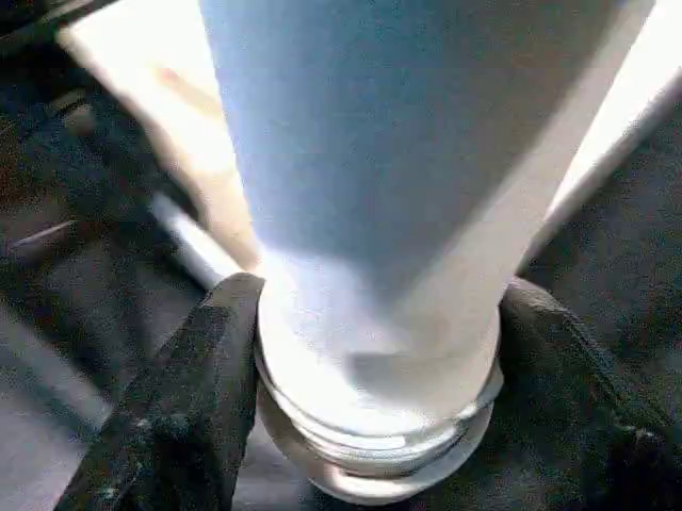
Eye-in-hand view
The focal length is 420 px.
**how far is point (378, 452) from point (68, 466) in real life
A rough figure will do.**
13 centimeters

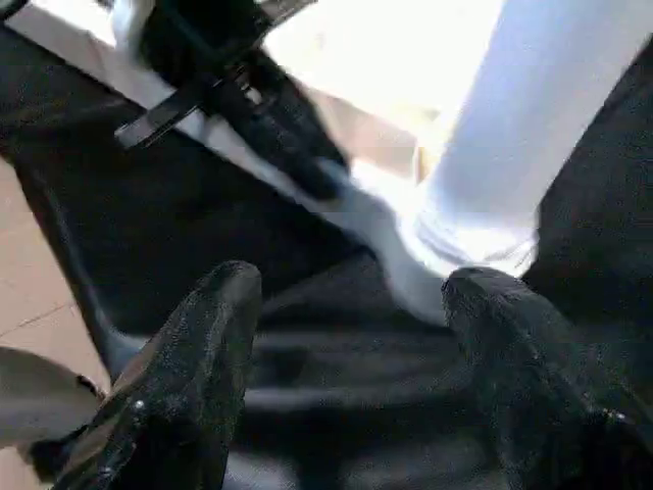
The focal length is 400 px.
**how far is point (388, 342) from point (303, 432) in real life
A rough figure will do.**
6 centimeters

